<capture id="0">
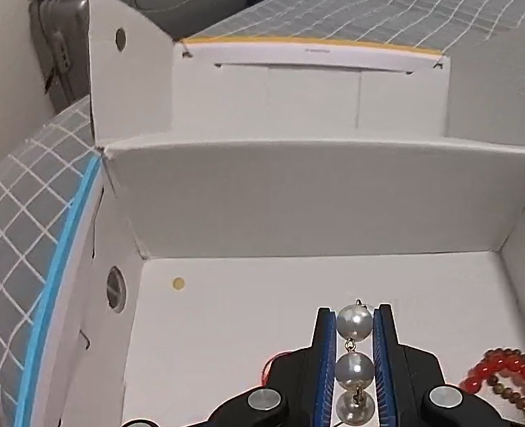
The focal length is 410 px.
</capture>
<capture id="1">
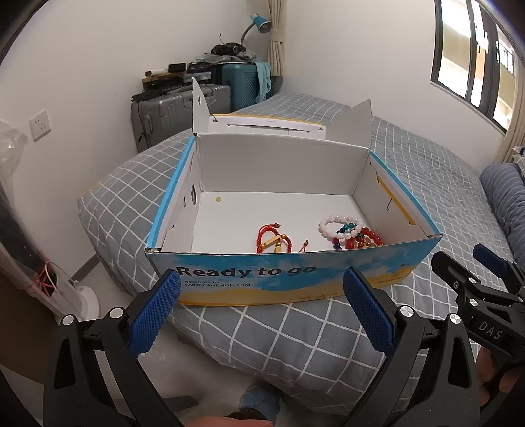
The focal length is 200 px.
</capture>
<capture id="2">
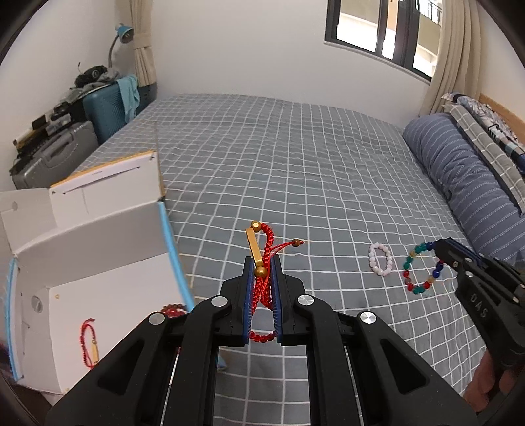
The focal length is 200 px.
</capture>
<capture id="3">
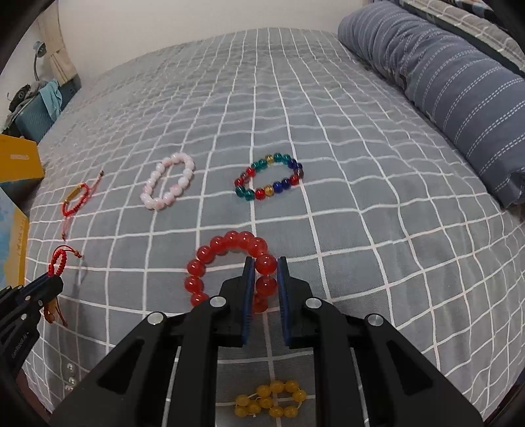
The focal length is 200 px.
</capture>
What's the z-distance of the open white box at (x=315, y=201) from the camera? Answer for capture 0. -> about 29.6 centimetres
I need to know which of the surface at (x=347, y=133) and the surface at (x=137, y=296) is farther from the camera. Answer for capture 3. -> the surface at (x=347, y=133)
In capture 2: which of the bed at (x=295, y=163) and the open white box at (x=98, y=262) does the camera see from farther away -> the bed
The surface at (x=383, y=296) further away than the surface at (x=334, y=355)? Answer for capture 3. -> yes
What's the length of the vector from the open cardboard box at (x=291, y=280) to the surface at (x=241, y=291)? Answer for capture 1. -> about 5.4 centimetres
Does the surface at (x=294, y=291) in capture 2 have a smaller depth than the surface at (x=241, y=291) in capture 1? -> yes
